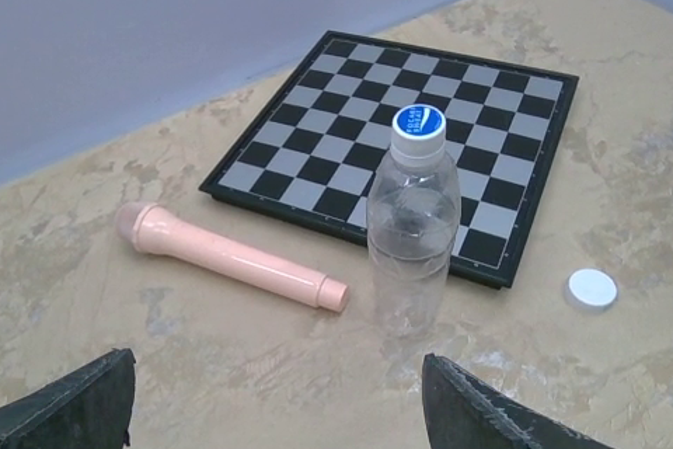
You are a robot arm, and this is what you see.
sideways alignment to the chessboard seen at (300, 169): 0.004 m to the right.
the chessboard seen at (300, 169) ahead of fingertips along the tool axis: 0.373 m.
the bottle seen at (415, 191) ahead of fingertips along the tool axis: 0.171 m.
jaw tips to the white cap seen at (418, 124) forward along the tool axis: 0.181 m.
